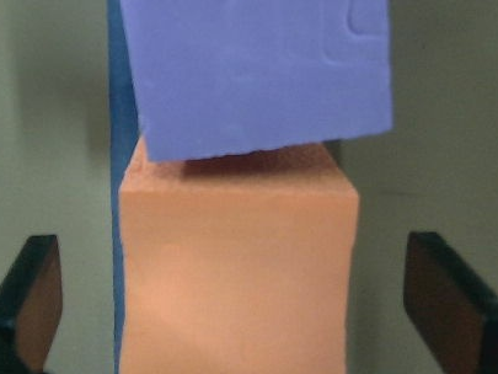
[request] In this camera frame, is the orange block above or below where the gripper is pointing, i.e. should it move up or down?
[reply] Up.
